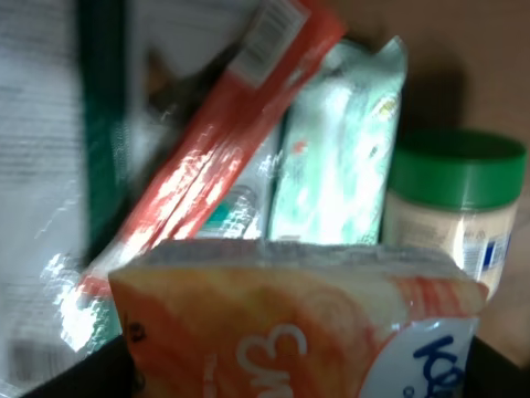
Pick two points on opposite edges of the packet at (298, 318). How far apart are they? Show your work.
Real size ~ 6.5 cm
Opposite edges: (120, 318), (476, 318)
Apparent size = 476 - 120 = 356 px
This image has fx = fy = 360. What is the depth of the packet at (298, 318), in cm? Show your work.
Distance from the camera = focal length * real size / apparent size = 360 * 6.5 / 356 = 6.6 cm
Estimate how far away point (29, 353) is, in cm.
17.2
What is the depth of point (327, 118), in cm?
16.2
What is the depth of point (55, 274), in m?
0.159
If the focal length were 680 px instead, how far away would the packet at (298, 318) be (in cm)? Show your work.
Distance from the camera = focal length * real size / apparent size = 680 * 6.5 / 356 = 12.4 cm
